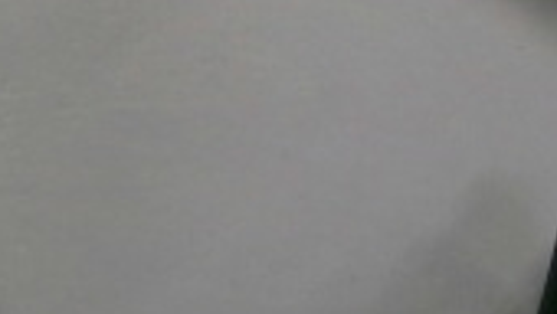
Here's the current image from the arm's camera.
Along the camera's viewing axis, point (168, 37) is 12.1 cm out.
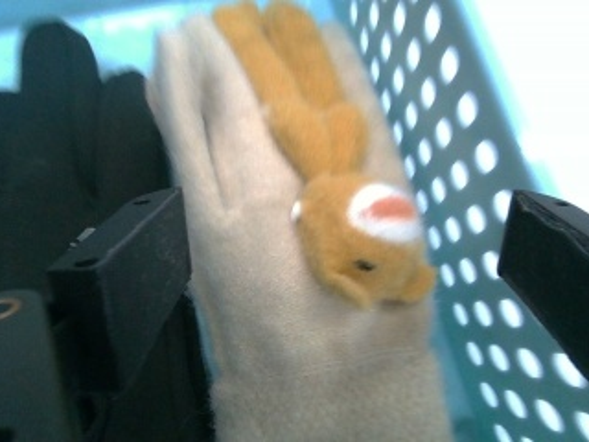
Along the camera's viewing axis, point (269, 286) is 12.0 cm out.
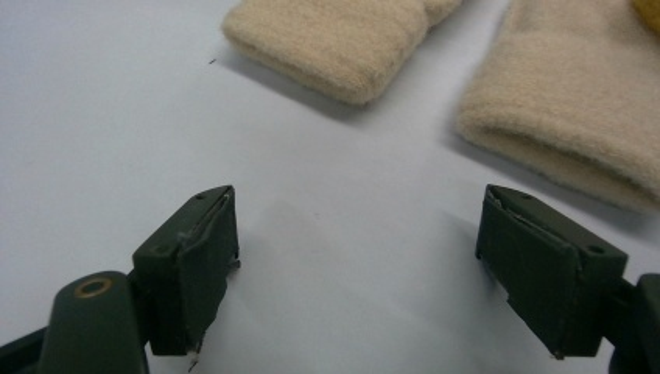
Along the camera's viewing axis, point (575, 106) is 10.7 cm out.
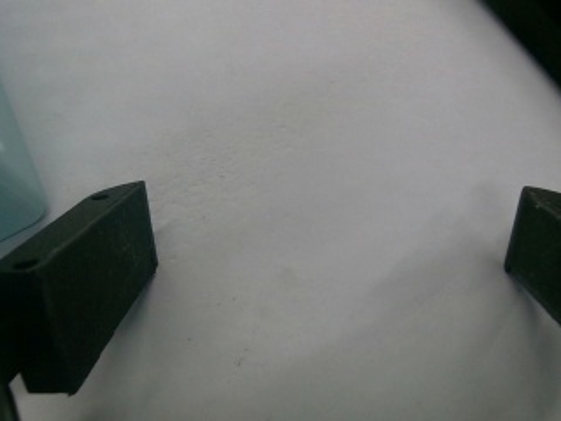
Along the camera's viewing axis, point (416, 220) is 10.3 cm out.
